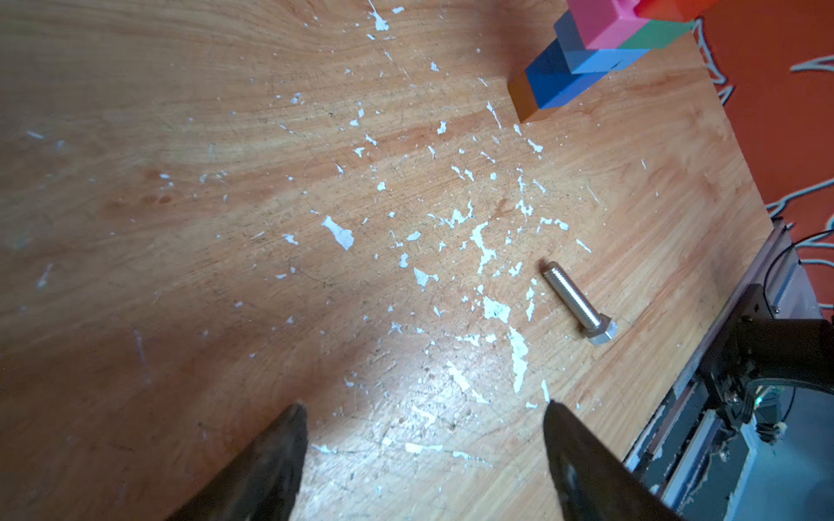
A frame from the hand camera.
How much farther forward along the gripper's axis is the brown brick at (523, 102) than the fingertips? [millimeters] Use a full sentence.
Counting only the direction the gripper points, the brown brick at (523, 102) is ahead of the jaw tips by 197mm.
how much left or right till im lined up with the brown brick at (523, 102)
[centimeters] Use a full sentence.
The left/right gap between the gripper fingers and the brown brick at (523, 102) measures 8.1cm right.
